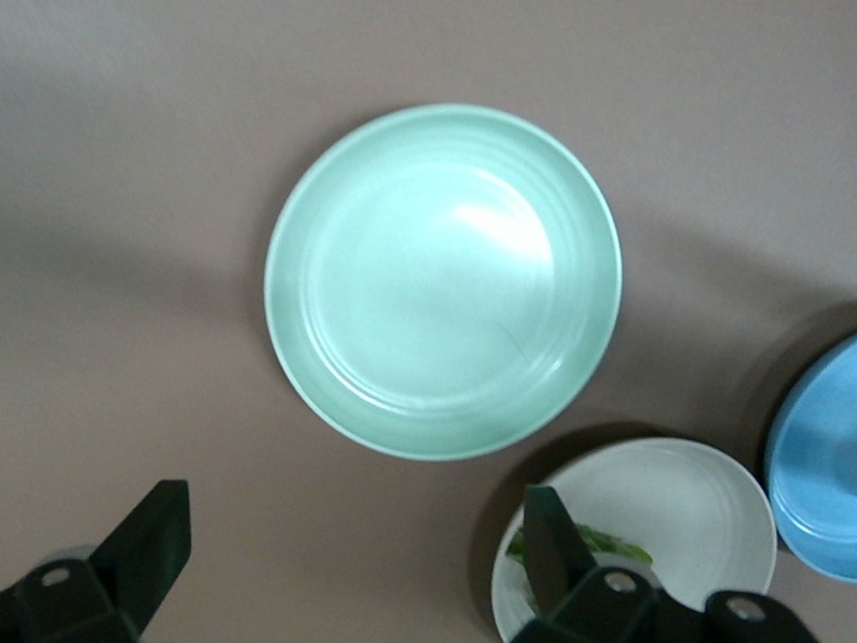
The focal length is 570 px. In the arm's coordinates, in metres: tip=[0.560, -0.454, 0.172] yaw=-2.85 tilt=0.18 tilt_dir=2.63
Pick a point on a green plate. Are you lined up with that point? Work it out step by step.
Green plate: at (445, 278)
Where the gripper would land: (339, 343)
Offset right in the picture: about 0.063 m
Offset up in the picture: about 0.035 m
Picture right, in the arm's axes = (cos(yaw), sin(yaw)) = (cos(-2.85), sin(-2.85)) = (-0.958, -0.287)
Picture up, in the arm's axes = (-sin(yaw), cos(yaw)) = (0.287, -0.958)
Move = offset right * picture right + offset up * picture up = 0.063 * (-0.958, -0.287) + 0.035 * (0.287, -0.958) = (-0.050, -0.052) m
New position = tip + move = (0.560, -0.454) + (-0.050, -0.052) = (0.510, -0.506) m
Length of the move = sqrt((-0.050)^2 + (-0.052)^2) = 0.072 m
Lined up (within 0.02 m)? 0.072 >= 0.02, so no
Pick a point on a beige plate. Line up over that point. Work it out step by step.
Beige plate: at (697, 511)
Where the gripper would land: (339, 343)
Offset right in the picture: about 0.239 m
Offset up in the picture: about -0.132 m
Picture right, in the arm's axes = (cos(yaw), sin(yaw)) = (cos(-2.85), sin(-2.85)) = (-0.958, -0.287)
Picture up, in the arm's axes = (-sin(yaw), cos(yaw)) = (0.287, -0.958)
Move = offset right * picture right + offset up * picture up = 0.239 * (-0.958, -0.287) + (-0.132) * (0.287, -0.958) = (-0.267, 0.058) m
New position = tip + move = (0.560, -0.454) + (-0.267, 0.058) = (0.293, -0.396) m
Length of the move = sqrt((-0.267)^2 + 0.058^2) = 0.273 m
Lined up before moving (within 0.02 m)? 0.273 >= 0.02, so no
